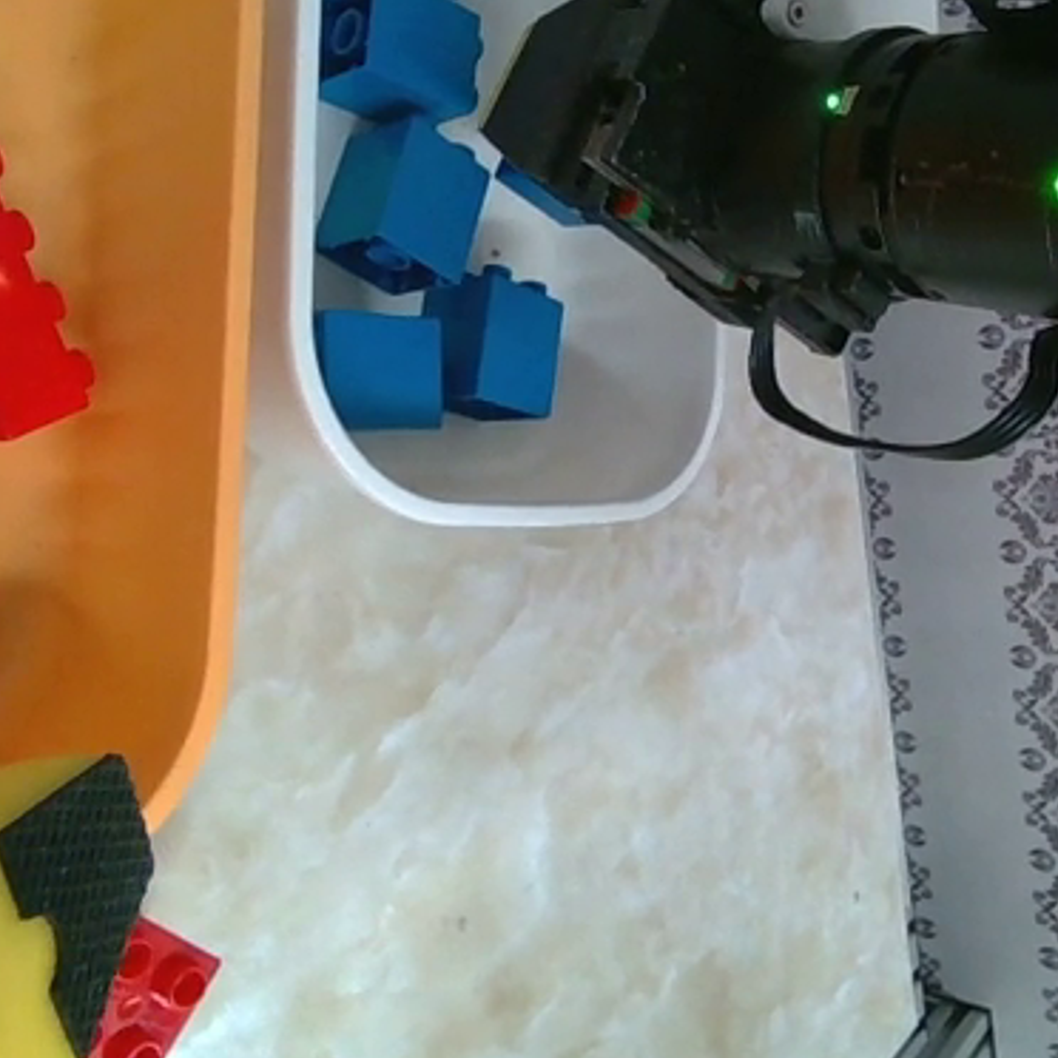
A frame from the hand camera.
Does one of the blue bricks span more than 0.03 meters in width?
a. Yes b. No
a
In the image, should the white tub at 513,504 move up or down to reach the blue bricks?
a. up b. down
a
